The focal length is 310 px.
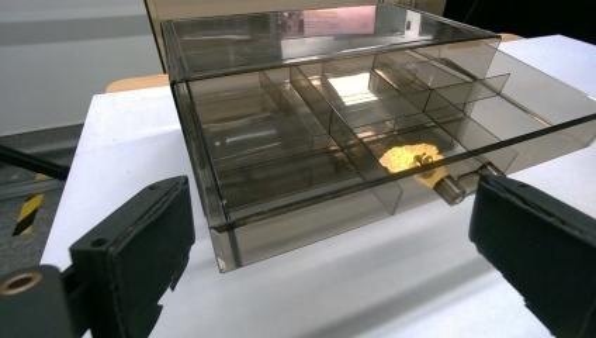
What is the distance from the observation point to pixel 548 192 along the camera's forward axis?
0.248 m

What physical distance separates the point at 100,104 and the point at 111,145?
0.092m

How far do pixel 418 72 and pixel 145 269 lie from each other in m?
0.214

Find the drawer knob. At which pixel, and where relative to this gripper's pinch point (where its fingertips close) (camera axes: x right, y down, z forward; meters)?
[450, 189], offset (0.057, 0.001, 0.020)

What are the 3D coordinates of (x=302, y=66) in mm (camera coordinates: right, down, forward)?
(3, -60, 180)

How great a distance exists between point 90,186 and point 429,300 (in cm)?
26.2

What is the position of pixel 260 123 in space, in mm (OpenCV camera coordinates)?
(-24, -29, 192)

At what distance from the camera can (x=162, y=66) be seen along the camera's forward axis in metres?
1.284

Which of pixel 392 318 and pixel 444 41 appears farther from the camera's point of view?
pixel 444 41

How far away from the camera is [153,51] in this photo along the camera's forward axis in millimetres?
1234

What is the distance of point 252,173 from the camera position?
0.210 m

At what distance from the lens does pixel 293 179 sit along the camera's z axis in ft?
0.750

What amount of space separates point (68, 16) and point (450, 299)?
1.397m

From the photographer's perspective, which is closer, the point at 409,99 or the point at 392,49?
the point at 392,49

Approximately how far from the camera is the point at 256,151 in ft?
0.661

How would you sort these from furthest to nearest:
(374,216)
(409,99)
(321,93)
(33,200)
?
(33,200), (409,99), (321,93), (374,216)

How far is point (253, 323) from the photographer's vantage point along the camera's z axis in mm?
167

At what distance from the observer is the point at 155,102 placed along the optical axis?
354mm
